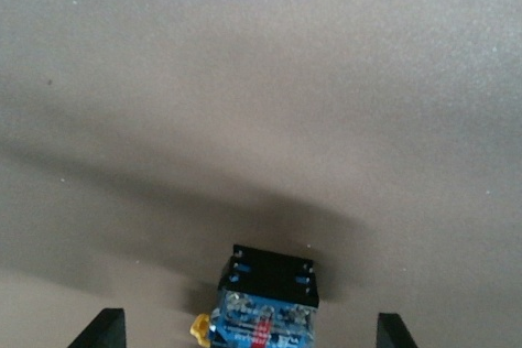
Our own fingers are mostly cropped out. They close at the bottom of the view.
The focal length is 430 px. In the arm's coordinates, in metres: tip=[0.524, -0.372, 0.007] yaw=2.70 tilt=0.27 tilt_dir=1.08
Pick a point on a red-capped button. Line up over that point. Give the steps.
Red-capped button: pixel (259, 319)
Where the gripper would land: (252, 337)
Offset right in the image ≈ 0.004 m
Offset up in the image ≈ 0.019 m
Image right, in the arm's axes = (cos(yaw), sin(yaw)) = (cos(2.70), sin(2.70)) = (-0.904, 0.427)
Image up, in the arm's axes = (-sin(yaw), cos(yaw)) = (-0.427, -0.904)
Move = offset right × image right + offset up × image up = 0.004 × (-0.904, 0.427) + 0.019 × (-0.427, -0.904) = (-0.012, -0.015) m
Goal = tip + move = (0.524, -0.372) + (-0.012, -0.015) = (0.512, -0.387) m
Length of the move = √((-0.012)² + (-0.015)²) = 0.019 m
Lined up before moving (within 0.02 m)? 0.019 < 0.02, so yes
